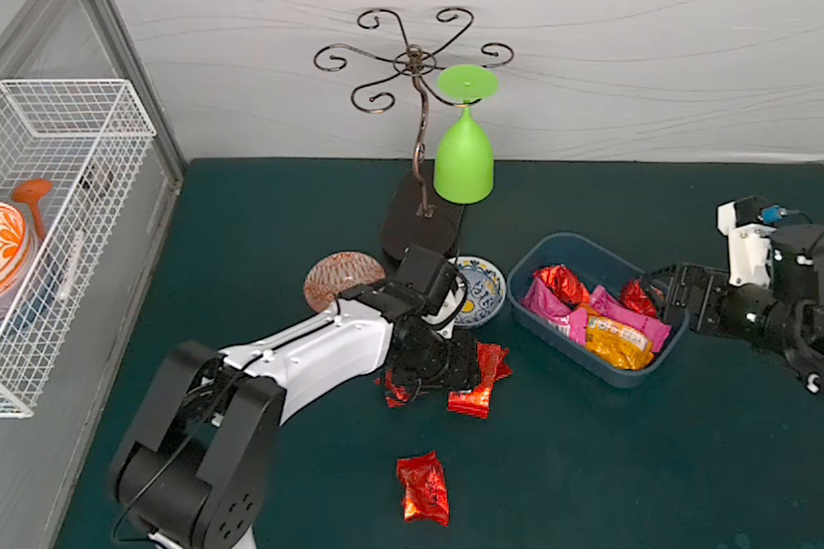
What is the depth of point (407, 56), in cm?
92.3
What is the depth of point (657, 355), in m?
0.945
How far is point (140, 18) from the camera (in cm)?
104.1
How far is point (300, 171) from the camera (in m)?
1.252
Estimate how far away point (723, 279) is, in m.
0.707
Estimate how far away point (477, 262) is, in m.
1.050
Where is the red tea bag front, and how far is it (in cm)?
(424, 493), 85.4 cm
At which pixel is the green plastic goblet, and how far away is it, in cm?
(463, 158), 91.9 cm
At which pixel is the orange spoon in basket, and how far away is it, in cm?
(32, 191), 75.3 cm
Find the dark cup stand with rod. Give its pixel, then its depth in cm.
(422, 225), 114.0 cm
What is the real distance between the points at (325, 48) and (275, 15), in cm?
18.4
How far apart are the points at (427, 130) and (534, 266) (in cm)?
25.6
